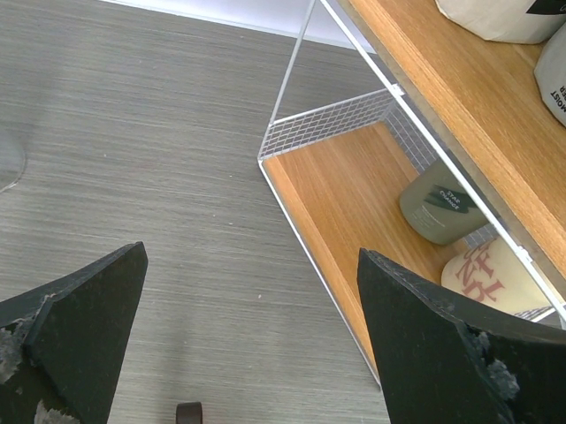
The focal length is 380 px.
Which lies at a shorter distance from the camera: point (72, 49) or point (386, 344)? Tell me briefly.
That's point (386, 344).
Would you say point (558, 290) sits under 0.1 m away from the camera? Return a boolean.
False
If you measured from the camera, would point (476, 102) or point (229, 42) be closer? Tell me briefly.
Point (476, 102) is closest.
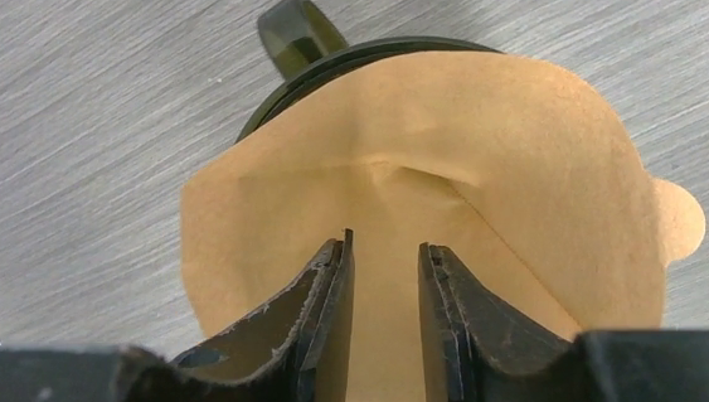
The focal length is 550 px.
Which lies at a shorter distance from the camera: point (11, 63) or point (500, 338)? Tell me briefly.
That's point (500, 338).
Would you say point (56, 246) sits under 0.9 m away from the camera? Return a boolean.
True
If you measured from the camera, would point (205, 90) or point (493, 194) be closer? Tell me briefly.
Point (493, 194) is closest.
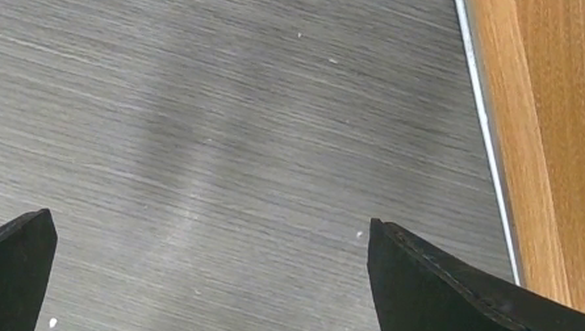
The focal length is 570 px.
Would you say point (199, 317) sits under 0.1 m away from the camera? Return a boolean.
False
